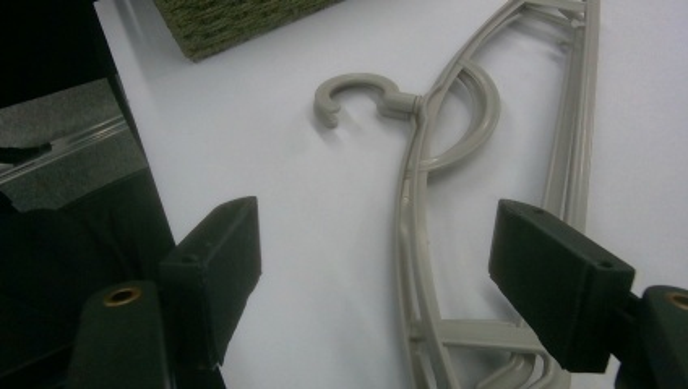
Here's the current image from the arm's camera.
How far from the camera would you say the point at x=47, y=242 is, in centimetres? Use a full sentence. The camera sees the point at x=47, y=242 at a depth of 30.1 centimetres.
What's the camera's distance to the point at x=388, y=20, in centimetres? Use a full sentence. The distance between the lens and the point at x=388, y=20 is 34.6 centimetres.
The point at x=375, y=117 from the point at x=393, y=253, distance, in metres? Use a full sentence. The point at x=375, y=117 and the point at x=393, y=253 are 0.115 metres apart.
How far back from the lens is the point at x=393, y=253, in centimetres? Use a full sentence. In this image, the depth of the point at x=393, y=253 is roughly 21.2 centimetres.
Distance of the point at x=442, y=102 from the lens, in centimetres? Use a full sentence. The z-distance from the camera to the point at x=442, y=102 is 27.4 centimetres.
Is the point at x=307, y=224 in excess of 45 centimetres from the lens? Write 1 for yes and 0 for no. 0
